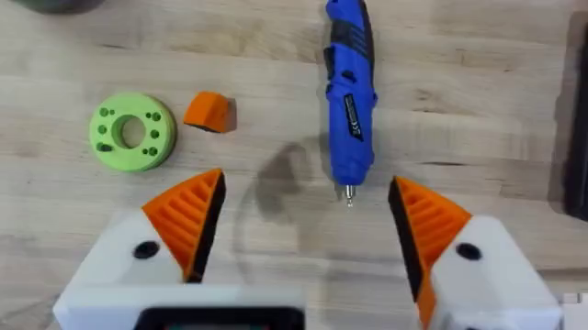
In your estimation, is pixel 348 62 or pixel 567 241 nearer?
pixel 348 62

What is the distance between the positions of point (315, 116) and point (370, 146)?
0.246 ft

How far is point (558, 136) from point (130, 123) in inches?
19.50

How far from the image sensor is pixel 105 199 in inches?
15.28

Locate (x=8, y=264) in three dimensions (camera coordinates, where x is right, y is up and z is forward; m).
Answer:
(-0.334, -0.121, 0.388)

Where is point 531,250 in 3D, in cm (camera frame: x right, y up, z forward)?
(27.1, -10.6, 39.0)

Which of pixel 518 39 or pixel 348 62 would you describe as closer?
pixel 348 62

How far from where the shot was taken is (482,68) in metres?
0.39

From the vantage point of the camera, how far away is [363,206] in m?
0.39

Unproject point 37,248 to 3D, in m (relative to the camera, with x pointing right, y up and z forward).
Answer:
(-0.302, -0.103, 0.388)

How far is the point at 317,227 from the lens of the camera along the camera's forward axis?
38.9 centimetres

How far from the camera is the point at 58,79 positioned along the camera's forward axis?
38.8cm

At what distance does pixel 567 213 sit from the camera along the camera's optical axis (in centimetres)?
39.0

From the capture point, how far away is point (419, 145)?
0.39 meters

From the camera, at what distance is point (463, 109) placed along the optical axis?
39.0 centimetres

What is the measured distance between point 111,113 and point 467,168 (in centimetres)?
40.7

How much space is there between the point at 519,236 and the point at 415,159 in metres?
0.15

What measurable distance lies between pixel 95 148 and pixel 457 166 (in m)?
0.41

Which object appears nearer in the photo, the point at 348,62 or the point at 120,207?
the point at 348,62

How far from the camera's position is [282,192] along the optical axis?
1.276 feet

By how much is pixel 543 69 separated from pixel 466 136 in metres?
0.12
